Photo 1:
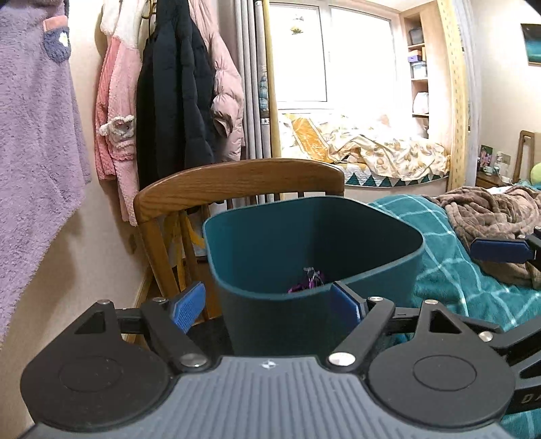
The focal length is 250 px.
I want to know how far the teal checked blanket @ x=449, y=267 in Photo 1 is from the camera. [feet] Approx. 1.3 feet
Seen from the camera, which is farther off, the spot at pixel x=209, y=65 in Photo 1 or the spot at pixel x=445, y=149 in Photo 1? The spot at pixel x=445, y=149 in Photo 1
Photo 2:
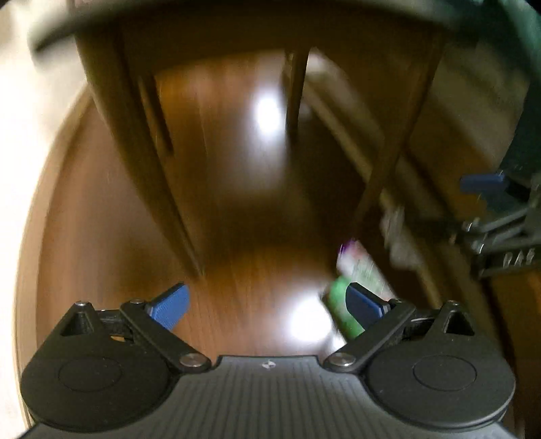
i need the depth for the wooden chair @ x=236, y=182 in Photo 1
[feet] Approx. 1.7 feet
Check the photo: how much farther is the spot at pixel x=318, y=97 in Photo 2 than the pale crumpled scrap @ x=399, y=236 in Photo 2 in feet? Approx. 1.0 feet
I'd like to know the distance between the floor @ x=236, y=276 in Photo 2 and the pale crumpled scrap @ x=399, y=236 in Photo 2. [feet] Approx. 1.2 feet
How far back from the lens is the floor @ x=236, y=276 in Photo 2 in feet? Approx. 1.6 feet
